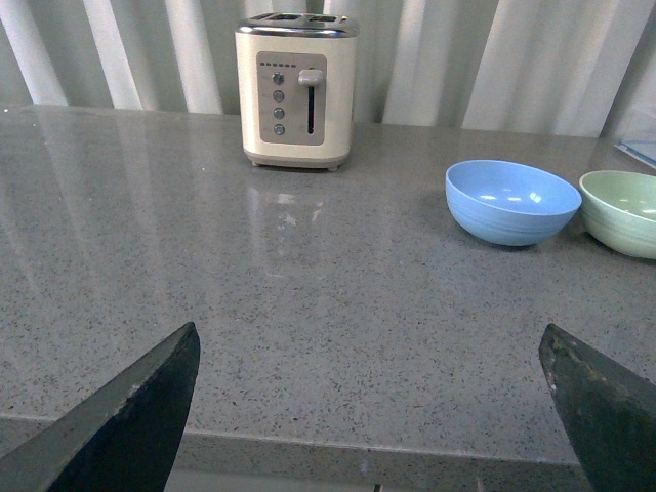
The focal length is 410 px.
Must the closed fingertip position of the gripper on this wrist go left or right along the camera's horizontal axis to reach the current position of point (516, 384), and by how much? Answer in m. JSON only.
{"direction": "right", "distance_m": 0.117}

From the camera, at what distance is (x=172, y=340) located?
0.292 ft

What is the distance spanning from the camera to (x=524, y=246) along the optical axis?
1.384ft

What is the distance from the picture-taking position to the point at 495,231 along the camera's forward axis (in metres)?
0.387

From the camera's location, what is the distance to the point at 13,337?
0.949 feet

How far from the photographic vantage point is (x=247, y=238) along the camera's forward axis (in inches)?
16.39

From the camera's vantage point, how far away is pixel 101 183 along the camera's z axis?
0.517 meters

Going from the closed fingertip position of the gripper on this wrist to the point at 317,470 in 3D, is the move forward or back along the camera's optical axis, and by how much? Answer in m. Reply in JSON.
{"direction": "forward", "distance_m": 0.138}

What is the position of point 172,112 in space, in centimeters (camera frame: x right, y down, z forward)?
(-31.0, -28.0, 81.4)

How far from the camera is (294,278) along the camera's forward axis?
1.186 feet

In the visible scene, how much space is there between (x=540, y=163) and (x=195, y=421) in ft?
2.090

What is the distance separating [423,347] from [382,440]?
0.268 ft

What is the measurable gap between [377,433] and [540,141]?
0.694 m

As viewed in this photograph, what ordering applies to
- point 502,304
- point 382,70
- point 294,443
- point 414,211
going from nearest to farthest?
point 294,443 < point 502,304 < point 414,211 < point 382,70

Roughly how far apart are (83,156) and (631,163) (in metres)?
0.866

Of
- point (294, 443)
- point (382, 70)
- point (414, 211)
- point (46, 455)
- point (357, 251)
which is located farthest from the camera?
point (382, 70)

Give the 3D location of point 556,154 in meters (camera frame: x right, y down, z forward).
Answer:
(0.390, -0.167, 0.694)

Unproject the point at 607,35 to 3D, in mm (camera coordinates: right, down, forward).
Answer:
(472, -366, 685)

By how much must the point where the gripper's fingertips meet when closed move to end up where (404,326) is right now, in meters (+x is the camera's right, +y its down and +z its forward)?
(0.050, 0.036, 0.214)

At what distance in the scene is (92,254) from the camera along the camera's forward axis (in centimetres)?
38.1

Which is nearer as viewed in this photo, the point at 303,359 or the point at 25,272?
the point at 303,359

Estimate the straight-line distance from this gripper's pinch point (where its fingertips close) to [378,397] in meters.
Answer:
0.175

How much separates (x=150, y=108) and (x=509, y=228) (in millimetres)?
739

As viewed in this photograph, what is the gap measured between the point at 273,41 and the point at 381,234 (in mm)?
259

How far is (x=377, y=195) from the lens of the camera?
51.4cm

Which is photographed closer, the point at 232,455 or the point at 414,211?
the point at 232,455

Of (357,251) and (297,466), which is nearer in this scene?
(297,466)
